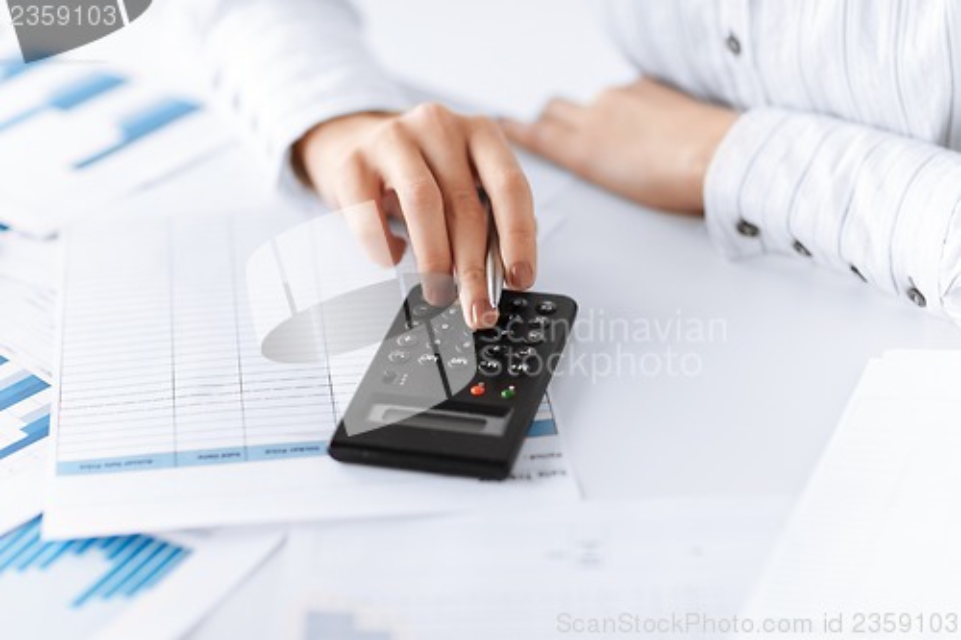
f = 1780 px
Question: What depth does the camera see the paper document at (214,396) at? A rough figure will do.
Answer: 77 cm.

Question: What width must the gripper clear to close on the black calculator? A rough figure will do.
Answer: 8 cm.

